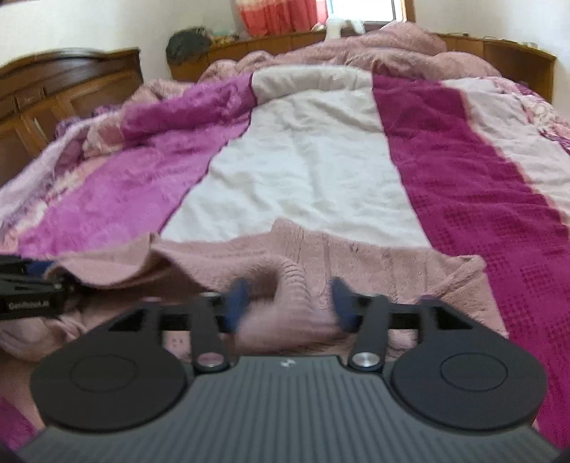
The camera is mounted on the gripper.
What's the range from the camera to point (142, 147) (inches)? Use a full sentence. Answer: The camera sees point (142, 147) at a depth of 23.9 inches.
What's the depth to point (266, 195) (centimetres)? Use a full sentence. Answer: Relative to the camera, point (266, 195) sits at a depth of 30.3 centimetres.
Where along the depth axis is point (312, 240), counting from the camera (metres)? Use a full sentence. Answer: Point (312, 240) lies at roughly 0.219 metres from the camera.
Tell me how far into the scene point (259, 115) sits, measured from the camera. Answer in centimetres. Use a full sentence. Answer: Measured from the camera, point (259, 115) is 55.7 centimetres away.
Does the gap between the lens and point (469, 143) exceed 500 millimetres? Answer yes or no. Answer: No.
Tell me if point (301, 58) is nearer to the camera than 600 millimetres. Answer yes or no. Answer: No.
